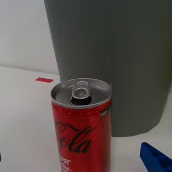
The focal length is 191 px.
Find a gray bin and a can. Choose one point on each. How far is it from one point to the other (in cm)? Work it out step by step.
Gray bin: pixel (115, 26), depth ≈ 18.6 cm
Can: pixel (82, 134), depth ≈ 15.2 cm
Gap across the image ≈ 10.5 cm
Depth gap = 18.6 − 15.2 = 3.4 cm
Distance = √(gap across the image² + depth gap²) = √(10.5² + 3.4²) = 11.0 cm
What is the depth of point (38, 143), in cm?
26.3
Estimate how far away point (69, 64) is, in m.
0.239
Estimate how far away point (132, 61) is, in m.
0.204
